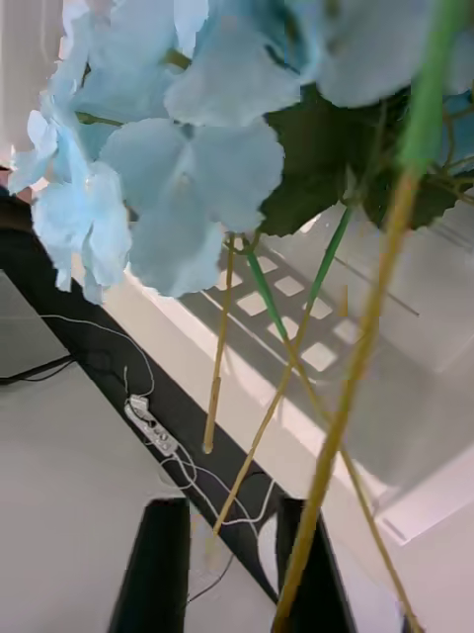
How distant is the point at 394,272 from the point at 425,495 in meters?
0.135

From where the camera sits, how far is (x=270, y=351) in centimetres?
21.1

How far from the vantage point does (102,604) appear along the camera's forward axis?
1352 millimetres

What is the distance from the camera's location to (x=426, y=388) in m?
0.229

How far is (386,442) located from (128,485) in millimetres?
1752

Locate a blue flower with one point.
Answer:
(188, 167)

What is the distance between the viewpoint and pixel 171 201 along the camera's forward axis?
11.0 cm

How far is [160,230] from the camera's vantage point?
0.373 feet

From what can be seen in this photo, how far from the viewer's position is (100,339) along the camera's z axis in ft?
6.064

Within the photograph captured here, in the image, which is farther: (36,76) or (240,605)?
(240,605)

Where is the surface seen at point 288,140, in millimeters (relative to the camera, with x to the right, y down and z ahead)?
(25, -80, 176)

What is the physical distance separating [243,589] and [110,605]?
0.519 metres

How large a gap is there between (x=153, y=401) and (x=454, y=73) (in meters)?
1.733

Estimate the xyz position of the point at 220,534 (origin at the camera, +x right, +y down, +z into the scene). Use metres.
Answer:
(-0.062, 0.958, 1.691)

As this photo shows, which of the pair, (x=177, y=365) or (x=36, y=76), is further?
(x=177, y=365)

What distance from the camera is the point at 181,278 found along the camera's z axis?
4.76 inches

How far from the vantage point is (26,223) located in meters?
0.691

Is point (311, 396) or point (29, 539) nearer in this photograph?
point (311, 396)
